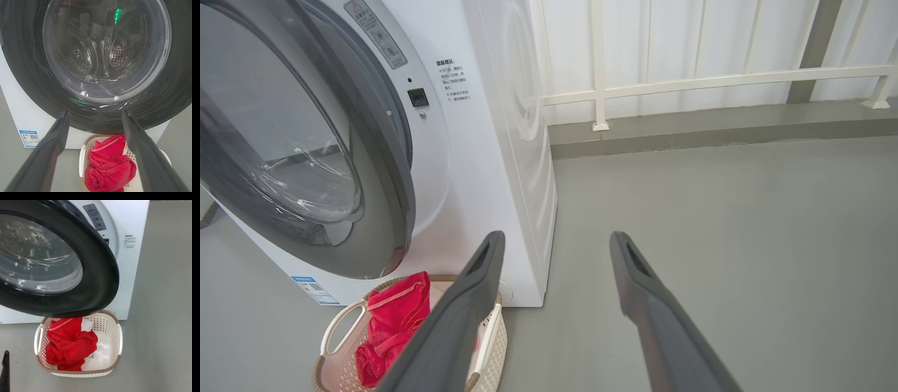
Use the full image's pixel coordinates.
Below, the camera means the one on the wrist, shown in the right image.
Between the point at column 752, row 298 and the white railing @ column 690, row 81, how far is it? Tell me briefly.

84 cm or so.

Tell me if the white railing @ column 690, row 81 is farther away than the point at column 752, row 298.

Yes.

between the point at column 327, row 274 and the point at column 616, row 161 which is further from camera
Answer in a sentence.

The point at column 616, row 161 is farther.

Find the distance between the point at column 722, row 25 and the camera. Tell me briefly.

Somewhere near 91 cm.

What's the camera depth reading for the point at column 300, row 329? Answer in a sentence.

It's roughly 65 cm from the lens.

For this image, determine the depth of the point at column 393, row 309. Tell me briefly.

Roughly 48 cm.

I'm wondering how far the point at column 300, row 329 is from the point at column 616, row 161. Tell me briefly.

Best guess: 115 cm.

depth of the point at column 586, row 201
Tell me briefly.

Around 93 cm.

